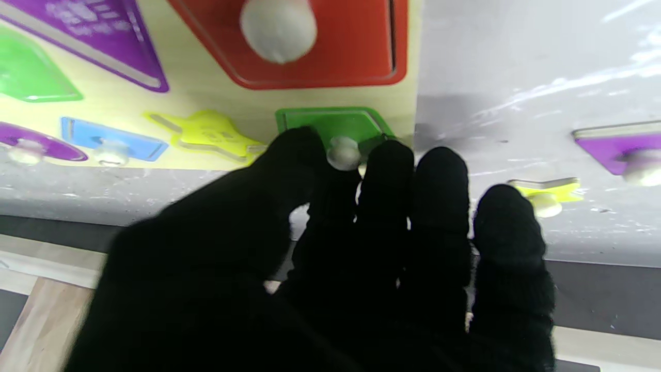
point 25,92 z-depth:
10.0 cm.
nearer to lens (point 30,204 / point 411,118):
Point 411,118.
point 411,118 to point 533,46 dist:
3.6 cm.
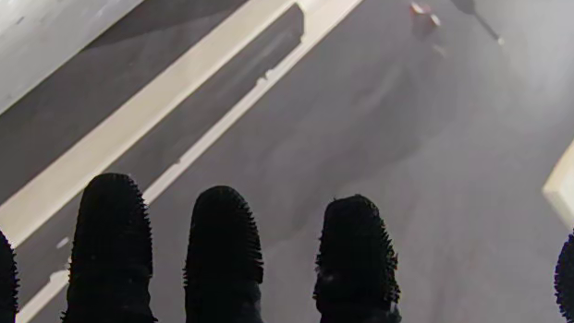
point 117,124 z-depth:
55.0 cm.
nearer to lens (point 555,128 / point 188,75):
Point 188,75.
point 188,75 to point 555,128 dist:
63.8 cm.
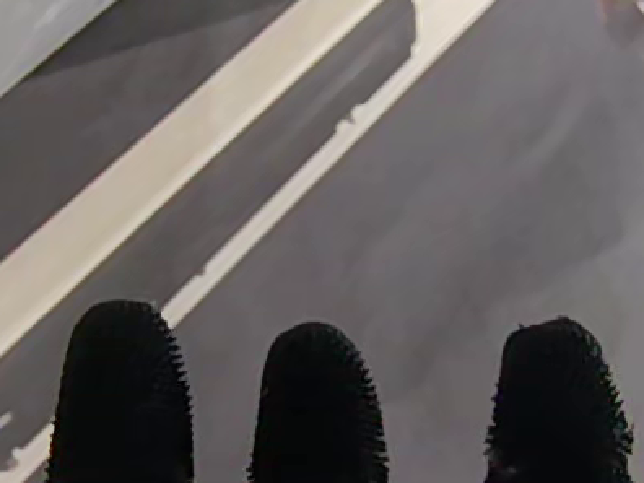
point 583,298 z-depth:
70.4 cm.
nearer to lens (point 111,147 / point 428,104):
Point 111,147.
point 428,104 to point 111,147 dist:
25.1 cm.
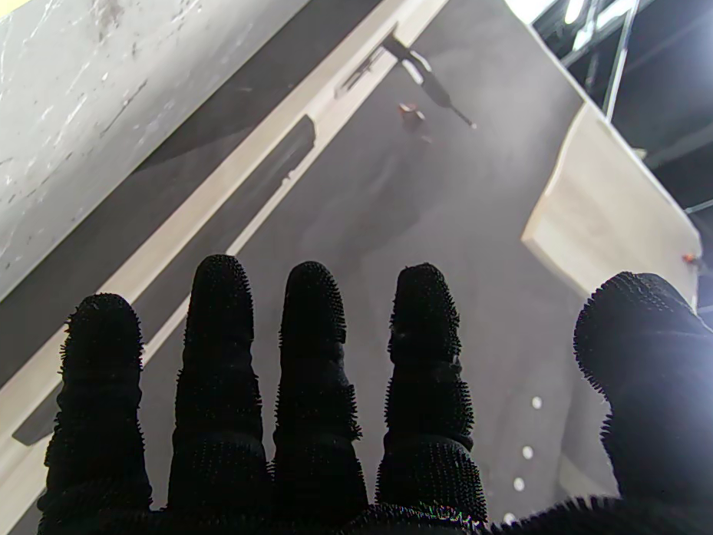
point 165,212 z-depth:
54.9 cm.
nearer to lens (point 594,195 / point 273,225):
Point 273,225.
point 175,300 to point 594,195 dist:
97.1 cm.
